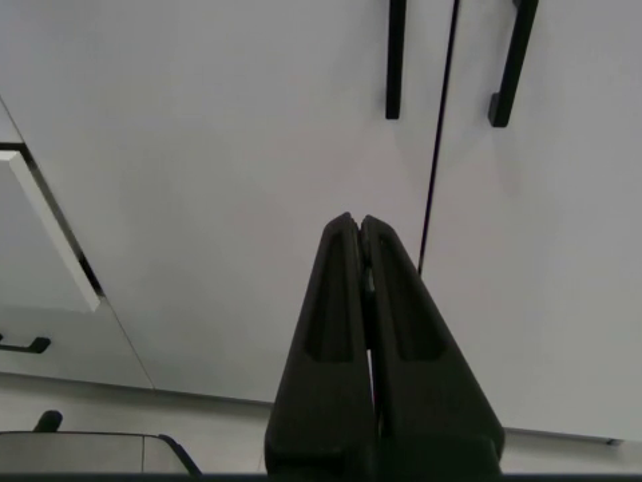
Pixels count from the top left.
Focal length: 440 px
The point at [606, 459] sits 66.5 centimeters from the camera.
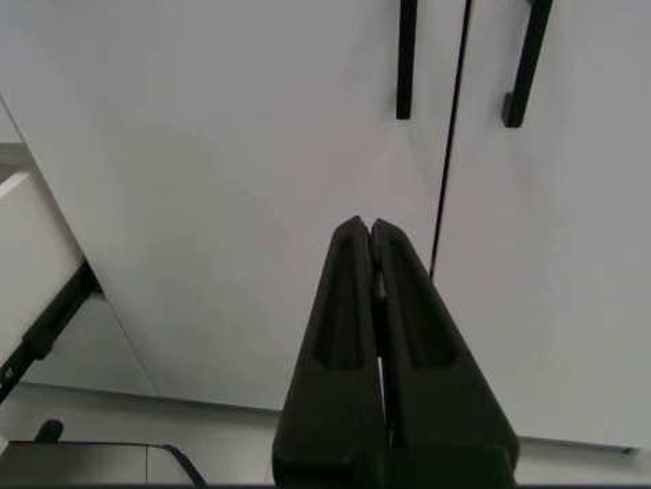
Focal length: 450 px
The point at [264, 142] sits 38.9 centimeters from the camera.
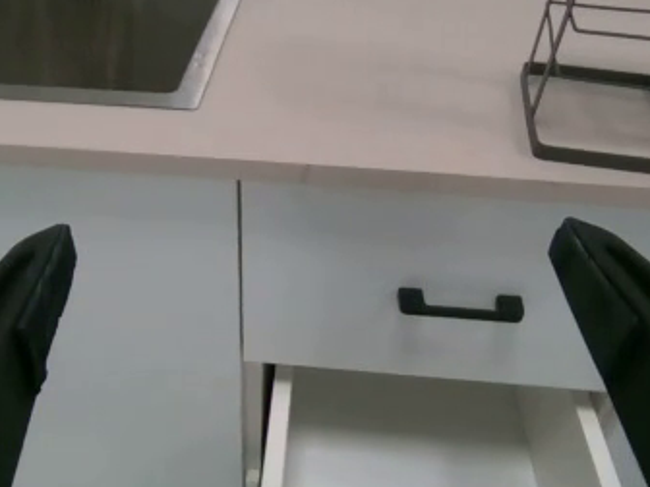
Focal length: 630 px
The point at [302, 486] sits 68.7 centimeters from the camera.
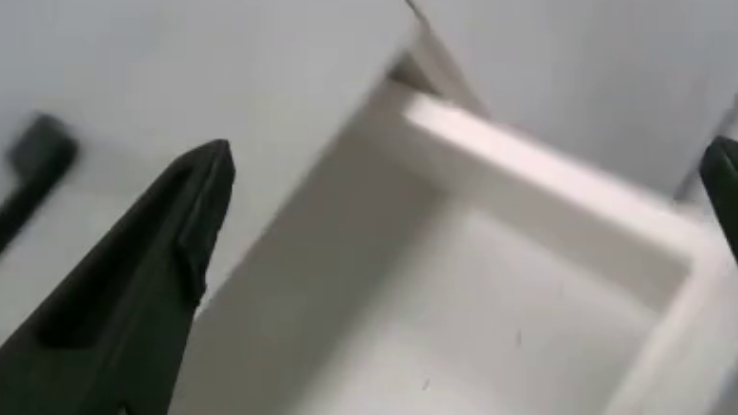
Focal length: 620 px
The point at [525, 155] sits 31.1 centimeters from the camera.
